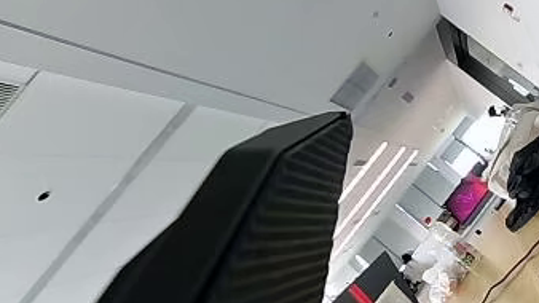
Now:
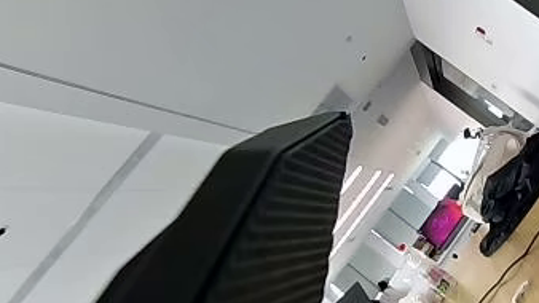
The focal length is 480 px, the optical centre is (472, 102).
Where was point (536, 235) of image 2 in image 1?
out of view
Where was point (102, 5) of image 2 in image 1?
out of view
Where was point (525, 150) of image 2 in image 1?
out of view
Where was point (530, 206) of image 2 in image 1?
out of view
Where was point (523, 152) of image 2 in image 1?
out of view
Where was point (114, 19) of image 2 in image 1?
out of view
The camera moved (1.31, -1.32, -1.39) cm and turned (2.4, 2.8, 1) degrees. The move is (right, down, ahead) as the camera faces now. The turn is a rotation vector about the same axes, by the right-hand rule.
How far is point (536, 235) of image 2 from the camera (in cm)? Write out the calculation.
Same point in image 1: out of view, so can't triangulate
Depth by eye ≈ 87.8 cm
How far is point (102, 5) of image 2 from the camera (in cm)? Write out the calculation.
Same point in image 1: out of view, so can't triangulate
Depth by eye ≈ 177.1 cm
